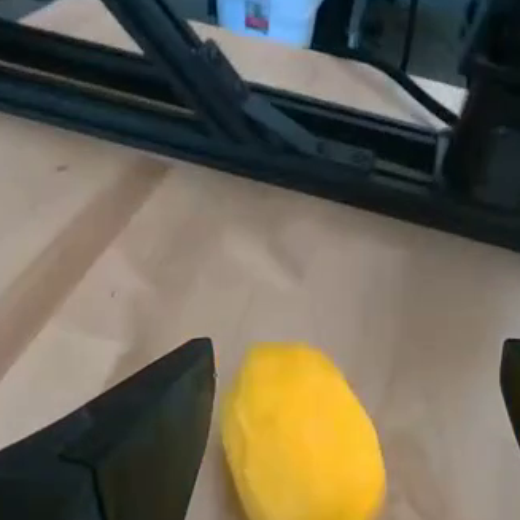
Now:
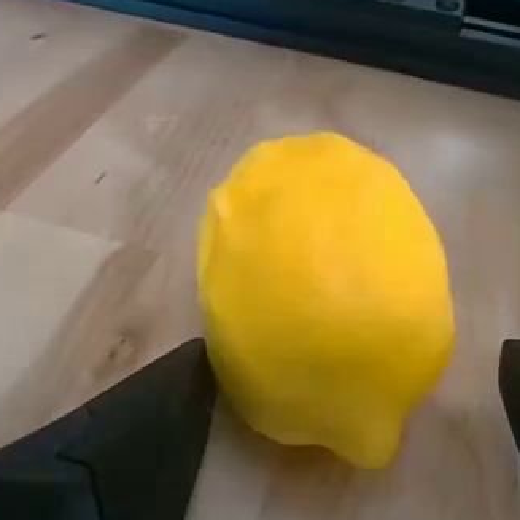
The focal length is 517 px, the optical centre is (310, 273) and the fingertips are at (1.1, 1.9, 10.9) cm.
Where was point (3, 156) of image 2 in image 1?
[45, 278]
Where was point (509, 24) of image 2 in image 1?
[407, 167]
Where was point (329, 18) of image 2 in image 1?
[278, 160]
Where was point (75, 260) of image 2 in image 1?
[101, 358]
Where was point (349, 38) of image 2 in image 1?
[291, 176]
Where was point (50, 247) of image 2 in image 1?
[83, 349]
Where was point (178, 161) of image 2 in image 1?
[169, 278]
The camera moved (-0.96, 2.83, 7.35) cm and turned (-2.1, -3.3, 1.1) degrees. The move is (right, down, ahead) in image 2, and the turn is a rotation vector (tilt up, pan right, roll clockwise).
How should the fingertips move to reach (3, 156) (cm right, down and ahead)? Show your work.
Match in image 1: (45, 278)
Lens distortion: small
Corrected for the turn = (45, 278) rotated by (2.1, 3.3, -1.1) degrees = (81, 264)
Parallax in y = 264 - 156 = 108 px
Pixels from centre = 264 - 273 = -9 px
Depth = (focal length * move down - pixels from centre * move ahead) / parallax = (517 * 2.83 - (-9) * 7.35) / 108 = (1463.11 - (-66.15)) / 108 = 1529.26 / 108 = 14.2 cm
Right of the camera = (x - centre x) * depth / focal length = (3 - 310) * 14.2 / 517 = -8.4 cm
Down from the camera = (y - centre y) * depth / focal length = (156 - 273) * 14.2 / 517 = -3.2 cm
From the fingertips = (right, down, depth) - fingertips = (-8.4, -3.2, 14.2) - (1.1, 1.9, 10.9) = (-9.5, -5.1, 3.3) cm
Would closing now pinch that exact spot? no
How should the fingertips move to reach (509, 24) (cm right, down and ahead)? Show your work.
Match in image 1: (407, 167)
Lens distortion: small
Corrected for the turn = (407, 167) rotated by (2.1, 3.3, -1.1) degrees = (437, 143)
Parallax in y = 143 - 24 = 119 px
Pixels from centre = 143 - 273 = -130 px
Depth = (focal length * move down - pixels from centre * move ahead) / parallax = (517 * 2.83 - (-130) * 7.35) / 119 = (1463.11 - (-955.5)) / 119 = 2418.61 / 119 = 20.3 cm
Right of the camera: about 7.9 cm
Down from the camera: about -9.9 cm
From the fingertips = (right, down, depth) - fingertips = (7.9, -9.9, 20.3) - (1.1, 1.9, 10.9) = (6.8, -11.8, 9.4) cm
Would closing now pinch that exact spot? no
